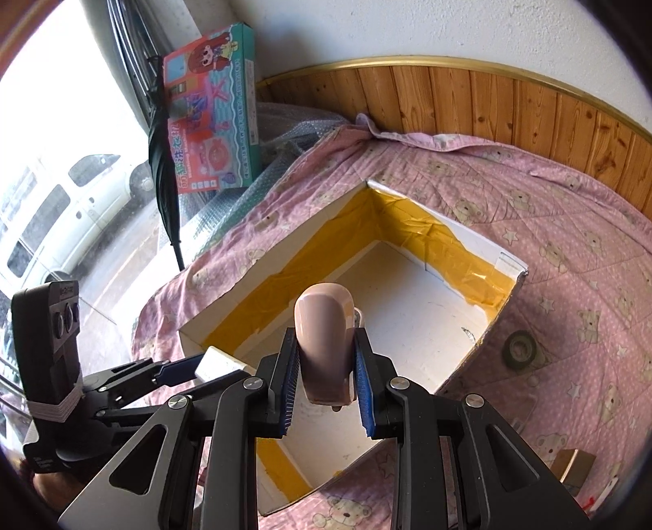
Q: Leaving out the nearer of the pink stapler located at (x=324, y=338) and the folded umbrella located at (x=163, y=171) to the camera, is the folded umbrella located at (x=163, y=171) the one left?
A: yes
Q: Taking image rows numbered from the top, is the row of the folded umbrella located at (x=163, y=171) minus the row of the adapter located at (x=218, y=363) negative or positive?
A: negative
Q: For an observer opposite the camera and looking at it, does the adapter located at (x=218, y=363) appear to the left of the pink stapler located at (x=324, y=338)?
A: no
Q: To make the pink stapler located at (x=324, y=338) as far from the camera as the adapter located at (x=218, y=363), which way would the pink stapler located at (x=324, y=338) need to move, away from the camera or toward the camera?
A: away from the camera
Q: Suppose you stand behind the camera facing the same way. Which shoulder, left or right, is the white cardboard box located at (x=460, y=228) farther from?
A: left
